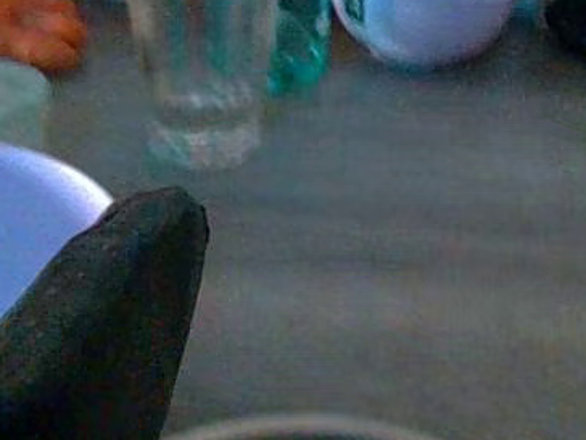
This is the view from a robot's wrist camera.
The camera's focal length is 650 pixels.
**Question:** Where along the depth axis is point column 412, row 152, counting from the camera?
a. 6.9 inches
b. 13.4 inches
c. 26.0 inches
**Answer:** b.

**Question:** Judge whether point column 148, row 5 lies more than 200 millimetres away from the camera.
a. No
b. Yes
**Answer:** b.

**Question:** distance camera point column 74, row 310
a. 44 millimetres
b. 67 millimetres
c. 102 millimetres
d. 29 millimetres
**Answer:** b.

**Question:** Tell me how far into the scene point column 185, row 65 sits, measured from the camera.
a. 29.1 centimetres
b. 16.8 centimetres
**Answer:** a.

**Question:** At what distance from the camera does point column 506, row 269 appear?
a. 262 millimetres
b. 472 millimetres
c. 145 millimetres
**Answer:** a.

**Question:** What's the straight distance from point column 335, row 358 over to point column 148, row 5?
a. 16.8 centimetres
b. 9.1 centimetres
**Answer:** a.

